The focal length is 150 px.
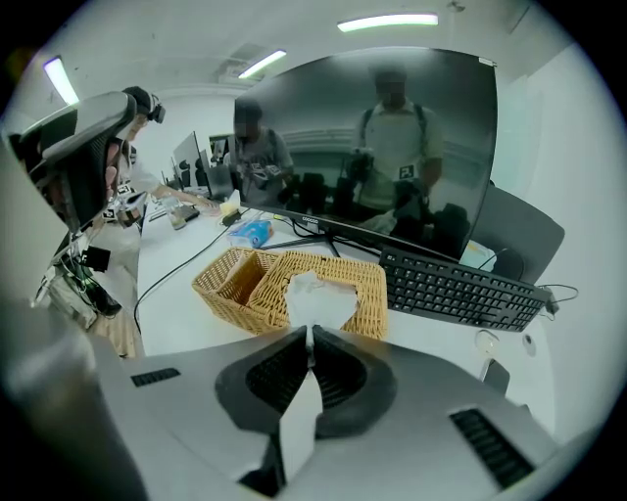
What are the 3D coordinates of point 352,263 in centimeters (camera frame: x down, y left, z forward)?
(1.7, -6.4, 23.7)

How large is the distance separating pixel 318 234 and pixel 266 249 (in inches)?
6.91

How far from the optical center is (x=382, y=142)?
0.194 metres

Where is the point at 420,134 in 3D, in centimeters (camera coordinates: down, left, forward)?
(-17.9, -16.2, 15.7)

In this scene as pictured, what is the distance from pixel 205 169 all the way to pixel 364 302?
3.197 ft

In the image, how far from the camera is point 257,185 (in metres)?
0.399

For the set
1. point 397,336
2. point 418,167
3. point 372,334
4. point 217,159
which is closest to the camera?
point 372,334

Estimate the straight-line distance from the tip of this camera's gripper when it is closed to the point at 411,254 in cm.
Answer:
19.9

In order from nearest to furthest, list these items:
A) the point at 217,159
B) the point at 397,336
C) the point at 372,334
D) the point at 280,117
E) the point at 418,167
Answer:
the point at 372,334 < the point at 418,167 < the point at 397,336 < the point at 280,117 < the point at 217,159

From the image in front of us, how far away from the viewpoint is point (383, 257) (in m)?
0.226

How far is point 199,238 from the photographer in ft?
1.745

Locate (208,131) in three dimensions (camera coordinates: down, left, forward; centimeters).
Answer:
(-299.7, 257.5, 255.8)

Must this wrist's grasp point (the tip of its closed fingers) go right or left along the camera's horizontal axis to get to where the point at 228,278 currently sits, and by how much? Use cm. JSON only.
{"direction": "left", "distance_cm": 13.9}

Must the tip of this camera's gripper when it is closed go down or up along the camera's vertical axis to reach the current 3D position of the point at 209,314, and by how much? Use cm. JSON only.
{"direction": "down", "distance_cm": 7.9}

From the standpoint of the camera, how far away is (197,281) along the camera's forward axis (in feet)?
0.750

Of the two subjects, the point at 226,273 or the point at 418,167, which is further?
the point at 226,273

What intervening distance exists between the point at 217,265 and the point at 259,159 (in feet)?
0.983

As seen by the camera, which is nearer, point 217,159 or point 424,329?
point 424,329

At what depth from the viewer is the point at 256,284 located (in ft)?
1.024

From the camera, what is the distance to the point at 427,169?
175 millimetres

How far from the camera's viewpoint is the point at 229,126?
2.894 meters

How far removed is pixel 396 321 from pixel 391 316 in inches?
0.52

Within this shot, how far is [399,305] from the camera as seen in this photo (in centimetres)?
25.0

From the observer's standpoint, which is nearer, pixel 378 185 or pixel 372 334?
pixel 372 334

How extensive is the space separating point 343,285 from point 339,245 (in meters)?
0.261

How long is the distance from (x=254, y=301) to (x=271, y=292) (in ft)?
0.091

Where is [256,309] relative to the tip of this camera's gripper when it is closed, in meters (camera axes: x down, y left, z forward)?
(0.020, 0.066, 0.070)
